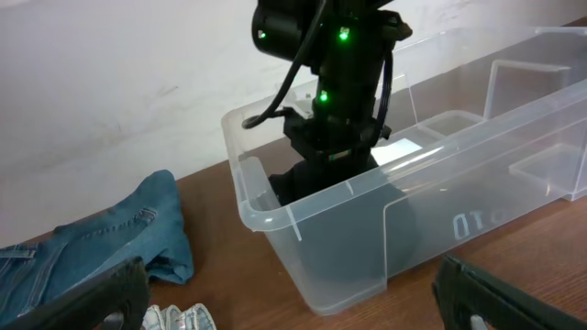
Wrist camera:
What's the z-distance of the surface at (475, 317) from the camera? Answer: 8.0 centimetres
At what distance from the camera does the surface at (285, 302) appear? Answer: 29.1 centimetres
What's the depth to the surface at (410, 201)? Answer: 24.4 centimetres
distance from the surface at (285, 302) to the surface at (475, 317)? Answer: 23.8 centimetres
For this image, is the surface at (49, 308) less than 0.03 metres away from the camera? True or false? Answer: false
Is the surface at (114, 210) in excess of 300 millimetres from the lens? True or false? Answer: true
